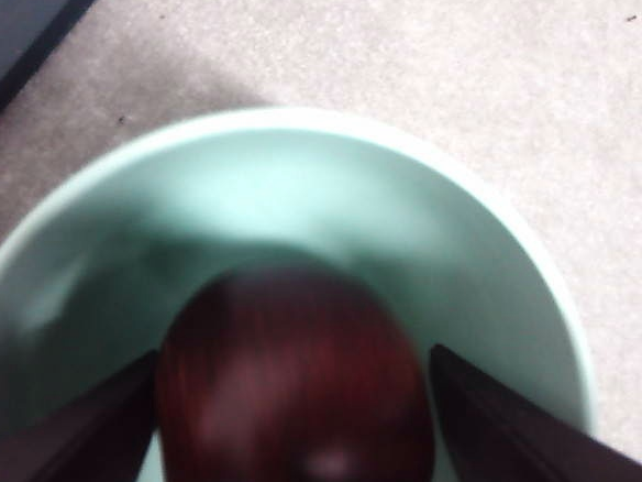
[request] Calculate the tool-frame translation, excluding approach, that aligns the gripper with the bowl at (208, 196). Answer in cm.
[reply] 2.5 to the left and 3.6 up
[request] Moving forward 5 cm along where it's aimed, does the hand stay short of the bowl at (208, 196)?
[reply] No.
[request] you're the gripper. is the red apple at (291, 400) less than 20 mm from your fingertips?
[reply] No.
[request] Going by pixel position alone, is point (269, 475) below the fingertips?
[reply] Yes.
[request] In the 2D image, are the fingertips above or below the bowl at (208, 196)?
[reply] Below.
